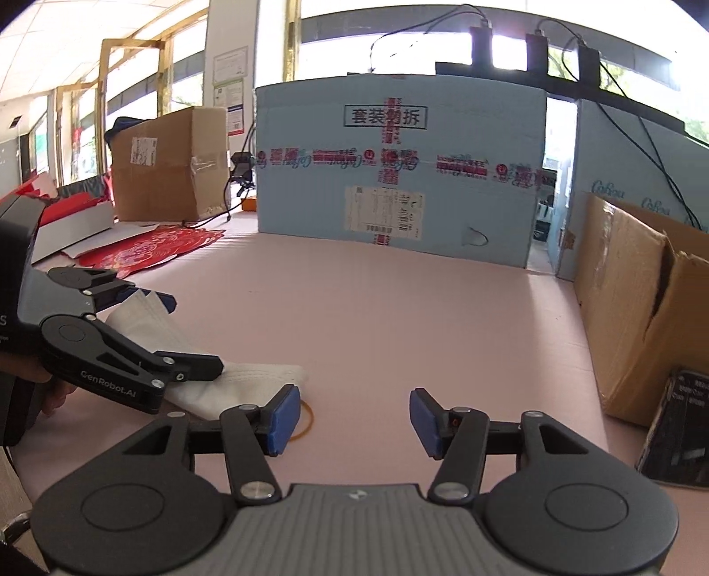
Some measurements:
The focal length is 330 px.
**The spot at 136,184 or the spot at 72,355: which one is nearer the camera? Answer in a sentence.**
Comparing the spot at 136,184 and the spot at 72,355, the smaller distance from the camera belongs to the spot at 72,355.

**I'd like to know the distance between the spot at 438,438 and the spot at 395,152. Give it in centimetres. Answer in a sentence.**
The distance from the spot at 438,438 to the spot at 395,152 is 46.3 centimetres.

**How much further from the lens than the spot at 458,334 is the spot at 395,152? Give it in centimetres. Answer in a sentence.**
The spot at 395,152 is more remote from the camera than the spot at 458,334 by 15.7 centimetres.

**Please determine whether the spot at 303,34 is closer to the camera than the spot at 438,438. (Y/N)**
N

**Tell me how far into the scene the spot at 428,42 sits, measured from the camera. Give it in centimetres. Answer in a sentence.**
The spot at 428,42 lies at roughly 210.8 centimetres from the camera.

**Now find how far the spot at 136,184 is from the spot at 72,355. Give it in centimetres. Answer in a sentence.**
The actual distance between the spot at 72,355 and the spot at 136,184 is close to 86.1 centimetres.

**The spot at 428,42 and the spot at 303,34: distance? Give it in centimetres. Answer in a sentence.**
Measured point to point, the spot at 428,42 and the spot at 303,34 are 108.5 centimetres apart.

